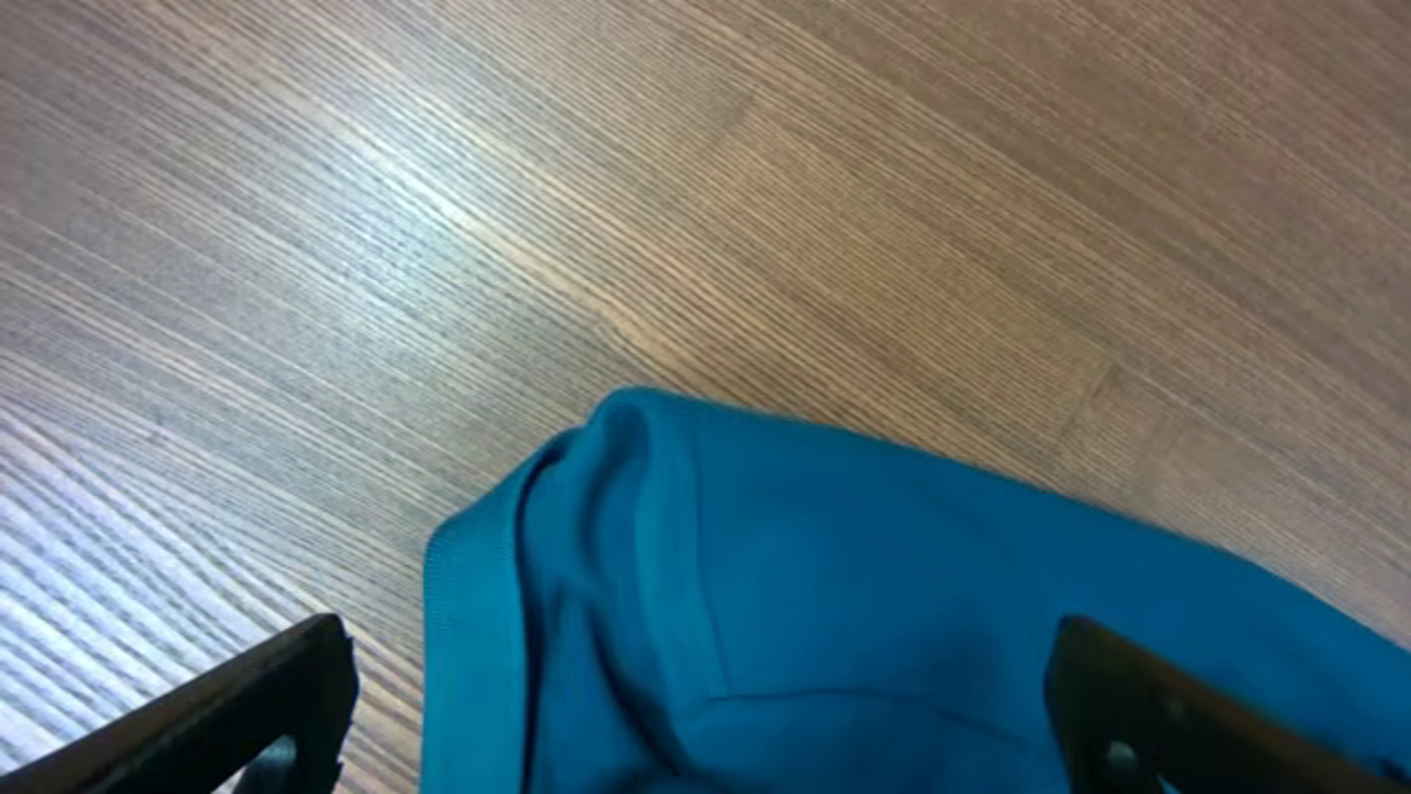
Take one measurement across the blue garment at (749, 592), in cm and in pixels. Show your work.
True span: about 31.5 cm
Opposite edges: (426, 592), (1301, 592)
Span in pixels = 1301 - 426 = 875 px
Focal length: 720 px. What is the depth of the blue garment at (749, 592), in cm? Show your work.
Depth = focal length * true span / span in pixels = 720 * 31.5 / 875 = 25.9 cm
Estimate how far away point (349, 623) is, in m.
0.229
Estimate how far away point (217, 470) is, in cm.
22.6
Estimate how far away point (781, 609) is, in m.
0.241
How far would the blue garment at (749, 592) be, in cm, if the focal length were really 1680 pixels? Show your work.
Depth = focal length * true span / span in pixels = 1680 * 31.5 / 875 = 60.5 cm
